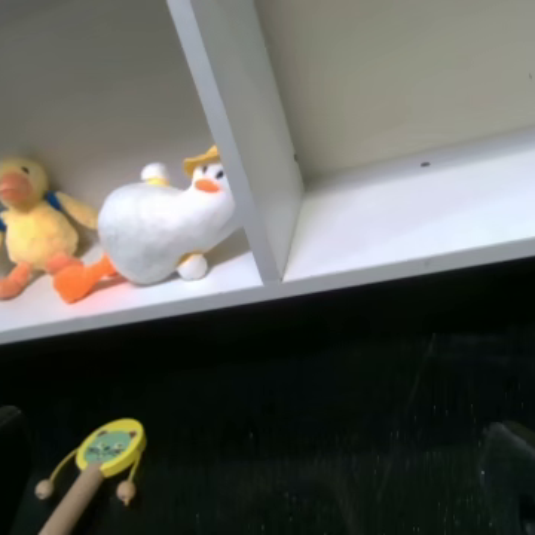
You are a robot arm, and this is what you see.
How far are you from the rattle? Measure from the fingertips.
About 0.280 m.

